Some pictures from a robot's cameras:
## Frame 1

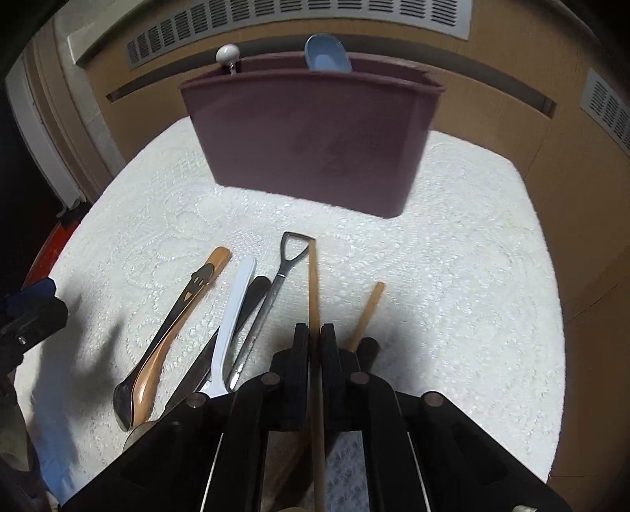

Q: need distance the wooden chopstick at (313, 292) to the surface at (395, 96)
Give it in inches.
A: 4.8
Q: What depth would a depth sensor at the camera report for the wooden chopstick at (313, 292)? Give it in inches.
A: 5.8
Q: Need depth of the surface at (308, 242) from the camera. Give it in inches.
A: 6.6
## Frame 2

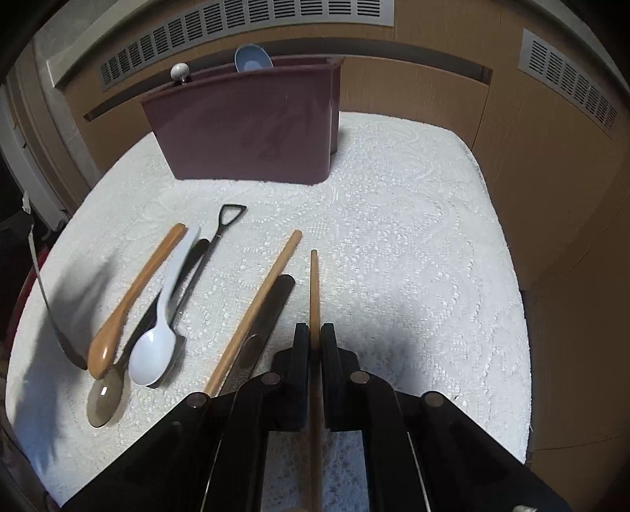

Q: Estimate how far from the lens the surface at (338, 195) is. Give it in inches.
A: 7.7
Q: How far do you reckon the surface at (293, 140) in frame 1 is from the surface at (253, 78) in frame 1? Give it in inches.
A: 2.0
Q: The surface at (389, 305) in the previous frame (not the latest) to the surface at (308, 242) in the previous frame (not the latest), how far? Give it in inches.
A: 2.7
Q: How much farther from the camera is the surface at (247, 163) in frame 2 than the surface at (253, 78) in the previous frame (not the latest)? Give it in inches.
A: 3.4
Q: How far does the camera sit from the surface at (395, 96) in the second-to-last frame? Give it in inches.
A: 3.9
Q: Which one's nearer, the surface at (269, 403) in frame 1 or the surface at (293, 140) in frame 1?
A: surface at (269, 403) in frame 1
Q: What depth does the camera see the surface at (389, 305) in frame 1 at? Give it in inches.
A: 5.5
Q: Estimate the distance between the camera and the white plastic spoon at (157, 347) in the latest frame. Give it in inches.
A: 4.8
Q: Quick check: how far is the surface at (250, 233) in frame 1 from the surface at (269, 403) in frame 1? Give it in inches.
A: 5.1
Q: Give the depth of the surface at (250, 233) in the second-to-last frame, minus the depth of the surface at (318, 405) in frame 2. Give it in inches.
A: 2.6
